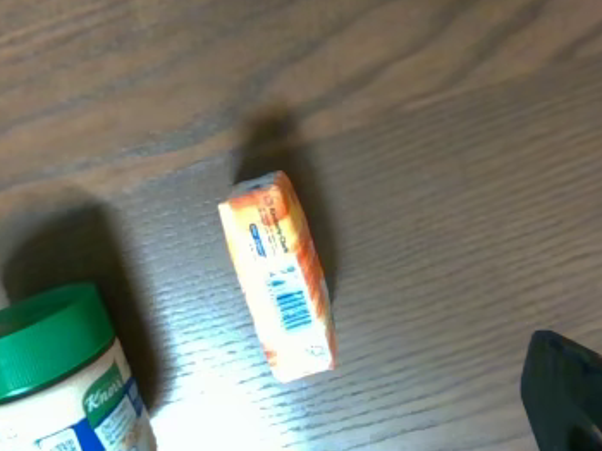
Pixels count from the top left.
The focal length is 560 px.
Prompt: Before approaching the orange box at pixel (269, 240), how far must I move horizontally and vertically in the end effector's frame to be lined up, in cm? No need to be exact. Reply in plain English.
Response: Aligning the claw with the orange box at pixel (269, 240) in the end effector's frame takes 1 centimeter right and 3 centimeters down.

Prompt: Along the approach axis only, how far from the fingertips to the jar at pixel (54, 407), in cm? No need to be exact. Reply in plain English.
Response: Counting only the direction the gripper points, the jar at pixel (54, 407) is ahead of the jaw tips by 8 centimeters.

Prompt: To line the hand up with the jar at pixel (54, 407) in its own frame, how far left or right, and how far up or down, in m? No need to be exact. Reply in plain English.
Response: To line the gripper up with the jar at pixel (54, 407) in its own frame, it should move 0.07 meters left and 0.09 meters down.

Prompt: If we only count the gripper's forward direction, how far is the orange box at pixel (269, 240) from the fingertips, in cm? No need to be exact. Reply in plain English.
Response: In the pointing direction, the distance still to close between the jaws and the orange box at pixel (269, 240) is 11 centimeters.

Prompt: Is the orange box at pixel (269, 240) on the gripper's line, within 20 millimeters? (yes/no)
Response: no

